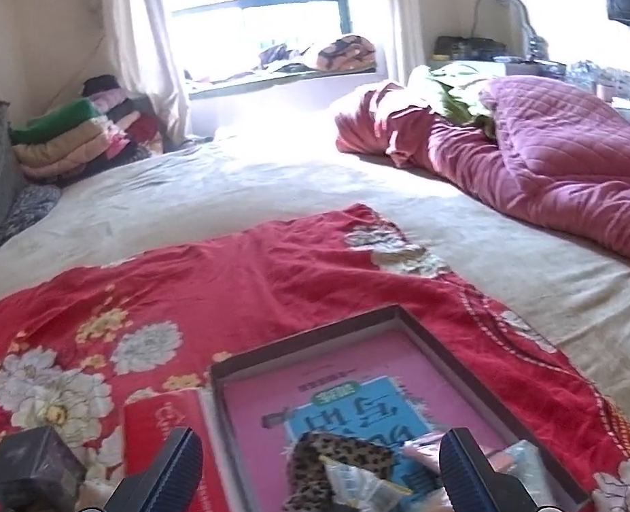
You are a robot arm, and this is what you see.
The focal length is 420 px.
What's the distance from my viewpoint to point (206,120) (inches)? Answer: Around 110 in
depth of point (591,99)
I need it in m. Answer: Around 0.87 m
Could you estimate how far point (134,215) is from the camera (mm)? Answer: Around 1040 mm
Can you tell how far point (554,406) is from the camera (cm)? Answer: Around 33 cm
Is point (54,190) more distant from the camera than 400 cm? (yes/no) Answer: No
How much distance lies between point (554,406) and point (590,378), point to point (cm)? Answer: Around 7 cm
